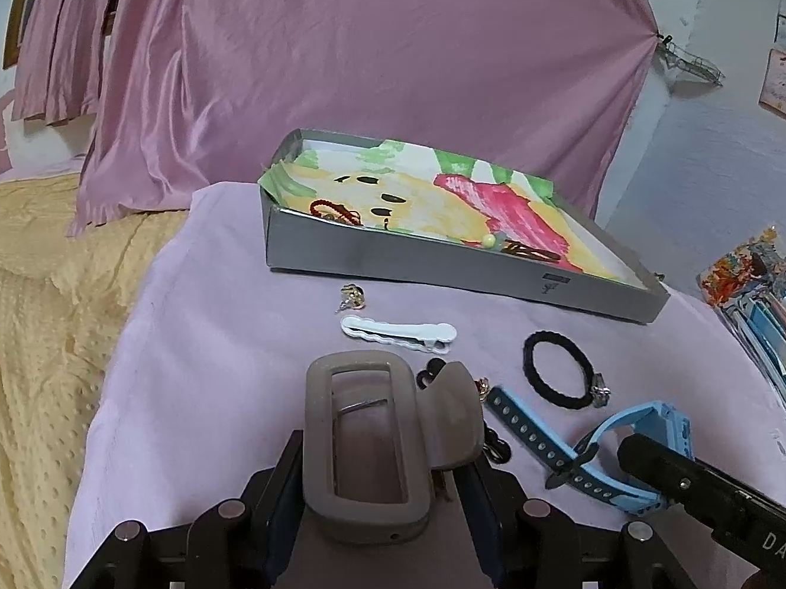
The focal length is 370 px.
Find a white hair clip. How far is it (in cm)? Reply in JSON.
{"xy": [398, 332], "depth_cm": 18.0}
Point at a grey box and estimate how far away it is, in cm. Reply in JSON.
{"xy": [449, 273], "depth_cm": 21.3}
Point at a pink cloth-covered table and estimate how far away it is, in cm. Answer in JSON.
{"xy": [200, 379], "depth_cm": 13.8}
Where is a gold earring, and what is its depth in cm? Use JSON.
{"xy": [352, 296], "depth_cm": 19.3}
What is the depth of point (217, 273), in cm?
18.7
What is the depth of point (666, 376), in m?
0.24
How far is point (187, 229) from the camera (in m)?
0.21
